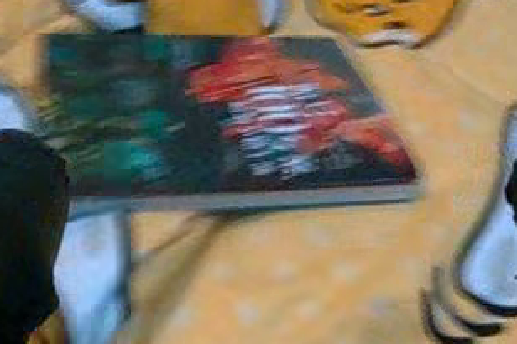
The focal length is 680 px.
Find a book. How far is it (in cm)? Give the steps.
Location: (214, 116)
Edges: (37, 113), (393, 128)
Apparent span = sqrt((393 - 37)^2 + (128 - 113)^2) = 356 px
Physical span ≈ 20.1 cm
Distance from the camera = focal length * physical span / apparent span = 680 * 20.1 / 356 = 38.4 cm
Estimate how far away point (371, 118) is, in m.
0.40
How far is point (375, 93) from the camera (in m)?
0.43
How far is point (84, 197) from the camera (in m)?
0.32
